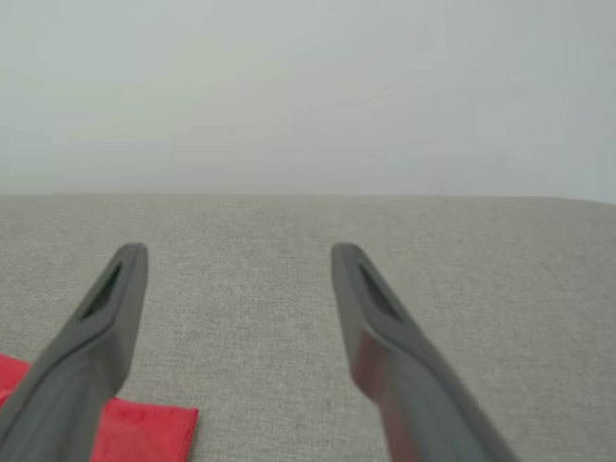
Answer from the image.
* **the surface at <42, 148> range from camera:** 68 cm
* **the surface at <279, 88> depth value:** 63 cm
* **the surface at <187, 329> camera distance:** 32 cm
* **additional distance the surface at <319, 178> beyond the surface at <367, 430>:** 43 cm
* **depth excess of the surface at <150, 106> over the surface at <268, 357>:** 34 cm
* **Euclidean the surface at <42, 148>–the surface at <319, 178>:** 43 cm
